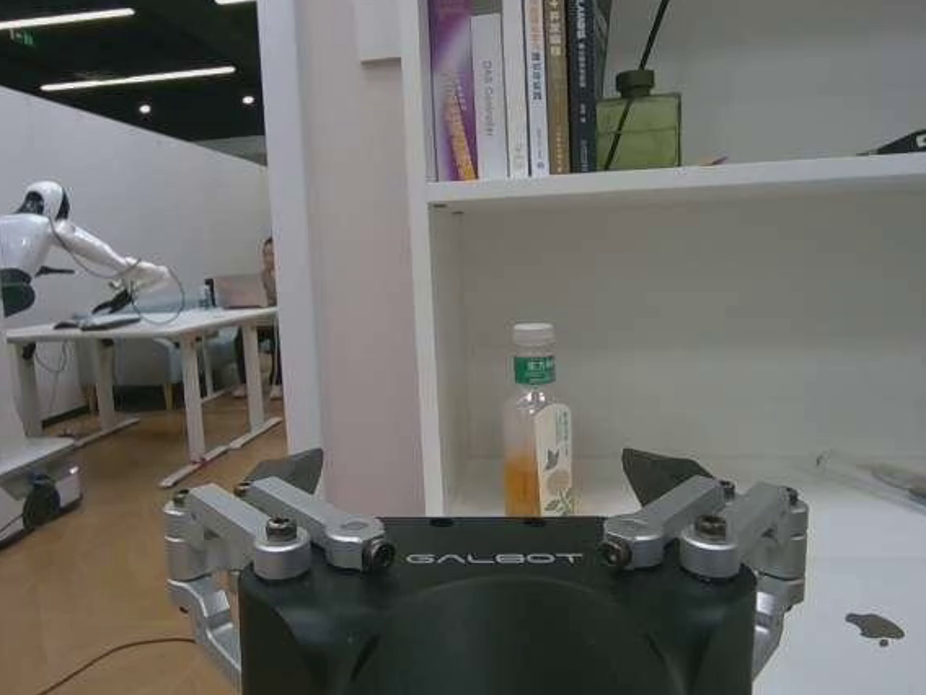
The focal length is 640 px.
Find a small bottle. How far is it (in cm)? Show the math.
Location: (538, 423)
Opposite edges: (503, 421), (570, 418)
Size in pixels = √((570 - 503)² + (421 - 418)²) = 67 px
True size ≈ 6.7 cm
Distance from the camera = focal length × true size / size in pixels = 640 × 6.7 / 67 = 64.0 cm
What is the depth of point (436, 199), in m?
0.611
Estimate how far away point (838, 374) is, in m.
0.795
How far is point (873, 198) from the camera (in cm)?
76.8
